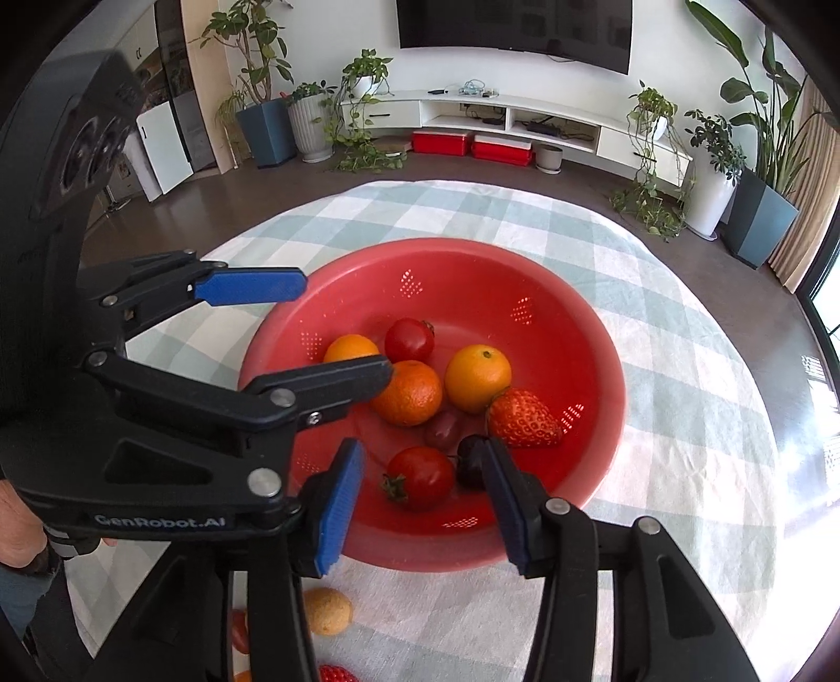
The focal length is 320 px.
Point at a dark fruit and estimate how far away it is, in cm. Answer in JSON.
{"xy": [468, 467], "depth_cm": 15.4}
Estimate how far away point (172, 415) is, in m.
0.06
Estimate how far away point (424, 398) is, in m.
0.17
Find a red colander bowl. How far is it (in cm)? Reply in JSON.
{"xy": [476, 292], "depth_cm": 21.5}
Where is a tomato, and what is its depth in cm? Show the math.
Position in the image: (409, 339)
Endpoints: (384, 340), (433, 340)
Span in the image = 433 - 384 = 49 px
Physical span ~ 3.1 cm
Distance from the camera = focal length * physical span / span in the image = 320 * 3.1 / 49 = 20.2 cm
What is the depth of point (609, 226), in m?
0.33
